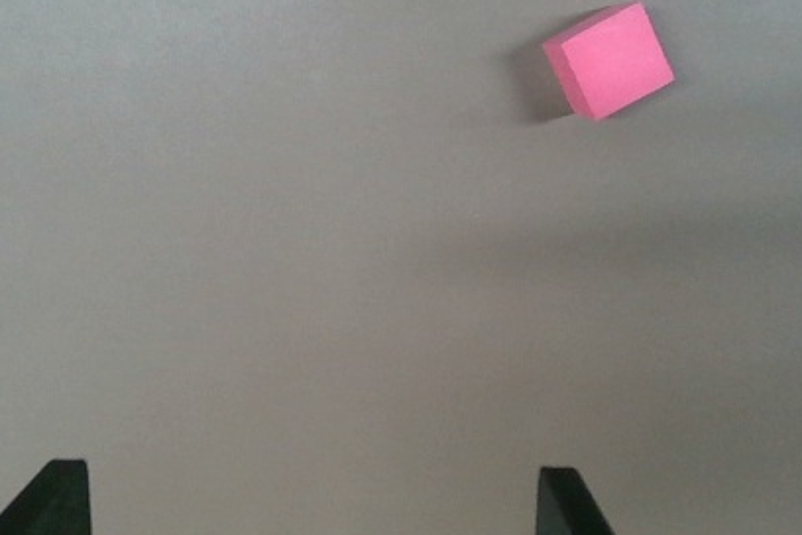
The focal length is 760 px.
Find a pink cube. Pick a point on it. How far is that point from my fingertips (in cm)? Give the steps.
Where the fingertips would meet: pixel (314, 509), depth ~ 16.4 cm
Pink cube: pixel (606, 59), depth ~ 51.2 cm
Forward = object depth - fingertip depth = 51.2 - 16.4 = 34.8 cm
Right of the fingertips ~ 17.5 cm
Down from the fingertips ~ -17.1 cm
Total distance = sqrt(forward**2 + right**2 + down**2) = sqrt(34.8**2 + 17.5**2 + (-17.1)**2) = 42.5 cm
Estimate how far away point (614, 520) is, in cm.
65.6
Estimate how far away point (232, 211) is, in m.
0.60
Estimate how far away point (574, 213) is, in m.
0.60
